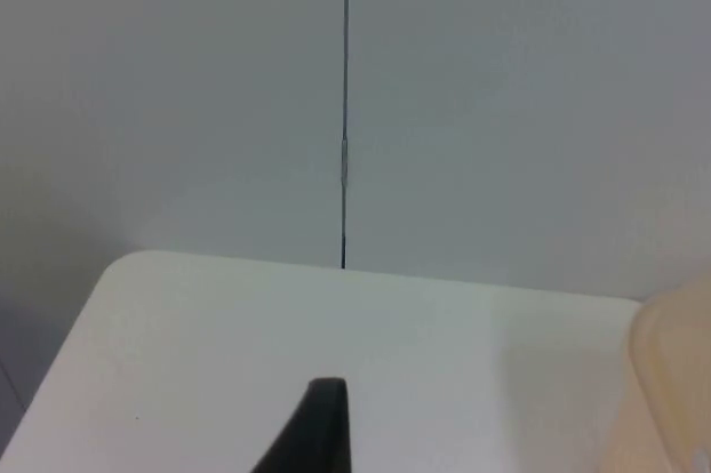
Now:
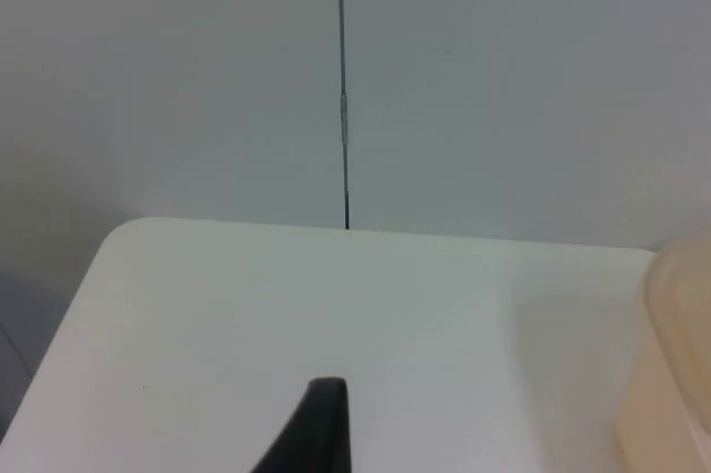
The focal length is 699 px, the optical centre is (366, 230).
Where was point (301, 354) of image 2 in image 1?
[292, 391]
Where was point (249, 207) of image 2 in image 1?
[248, 244]
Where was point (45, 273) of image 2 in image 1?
[41, 302]
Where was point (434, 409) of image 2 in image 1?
[422, 451]
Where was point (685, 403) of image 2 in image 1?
[665, 452]
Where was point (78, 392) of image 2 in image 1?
[70, 421]
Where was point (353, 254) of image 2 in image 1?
[347, 294]
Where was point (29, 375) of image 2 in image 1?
[17, 403]
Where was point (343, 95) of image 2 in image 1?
[344, 140]
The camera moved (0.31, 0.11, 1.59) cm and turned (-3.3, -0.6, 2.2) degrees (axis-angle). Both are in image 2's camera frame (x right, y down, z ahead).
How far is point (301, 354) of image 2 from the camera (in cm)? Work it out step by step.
In image 1: (292, 391)
Lens distortion: small
Corrected for the turn = (292, 391) rotated by (3.3, 0.6, -2.2) degrees = (306, 352)
Parallax in x = 306 - 301 = 5 px, too small to triangulate
Depth by eye ~ 54.1 cm
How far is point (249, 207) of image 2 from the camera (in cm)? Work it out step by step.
In image 1: (248, 244)
Lens distortion: small
Corrected for the turn = (248, 244) rotated by (3.3, 0.6, -2.2) degrees = (255, 208)
Parallax in x = 255 - 249 = 6 px, too small to triangulate
Depth by eye ~ 62.8 cm
